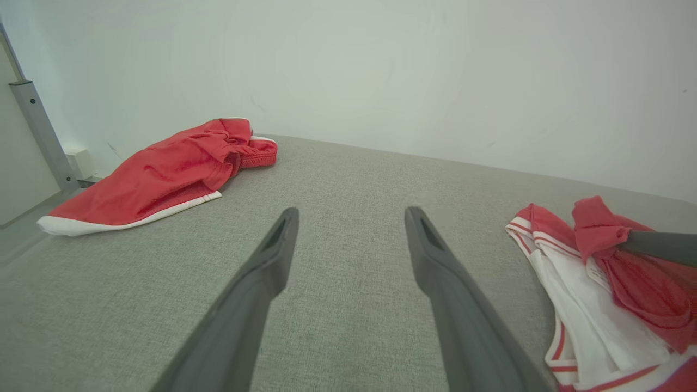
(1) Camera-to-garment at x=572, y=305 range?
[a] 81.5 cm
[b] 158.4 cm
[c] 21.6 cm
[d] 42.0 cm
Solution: [c] 21.6 cm
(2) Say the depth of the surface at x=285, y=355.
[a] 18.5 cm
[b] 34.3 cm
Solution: [a] 18.5 cm
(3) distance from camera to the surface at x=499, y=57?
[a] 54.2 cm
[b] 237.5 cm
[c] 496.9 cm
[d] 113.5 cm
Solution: [a] 54.2 cm
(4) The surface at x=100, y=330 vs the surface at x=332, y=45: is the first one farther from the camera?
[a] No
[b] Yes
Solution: [a] No
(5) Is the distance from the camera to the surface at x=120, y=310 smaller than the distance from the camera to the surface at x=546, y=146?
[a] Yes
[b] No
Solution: [a] Yes
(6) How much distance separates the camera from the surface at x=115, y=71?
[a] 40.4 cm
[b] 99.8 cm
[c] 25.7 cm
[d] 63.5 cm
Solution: [d] 63.5 cm
